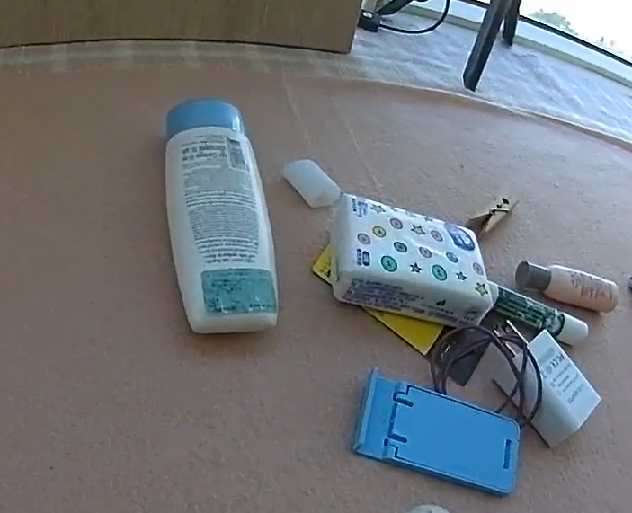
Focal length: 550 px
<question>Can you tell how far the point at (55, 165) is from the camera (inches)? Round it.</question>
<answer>11 in</answer>
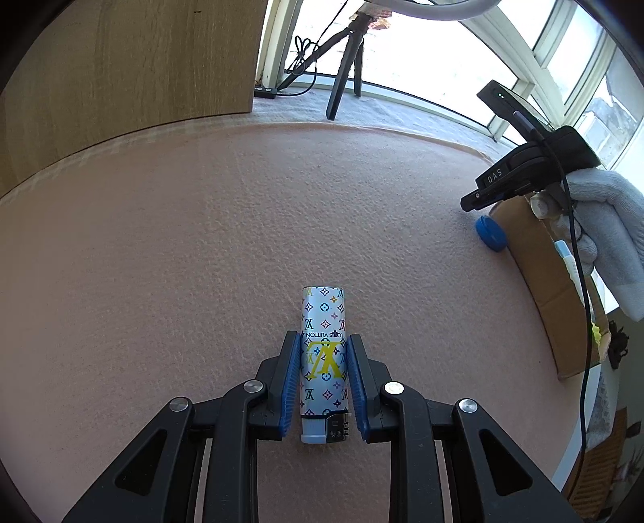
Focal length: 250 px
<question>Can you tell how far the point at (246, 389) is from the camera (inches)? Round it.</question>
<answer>3 in</answer>
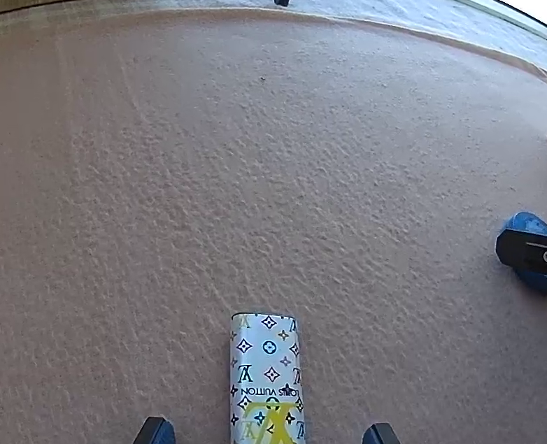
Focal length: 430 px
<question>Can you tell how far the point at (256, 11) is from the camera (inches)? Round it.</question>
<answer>12 in</answer>
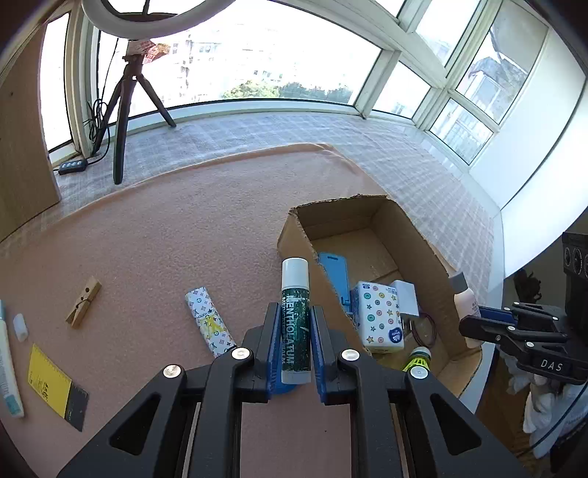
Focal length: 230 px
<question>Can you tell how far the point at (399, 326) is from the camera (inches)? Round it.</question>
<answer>9 in</answer>
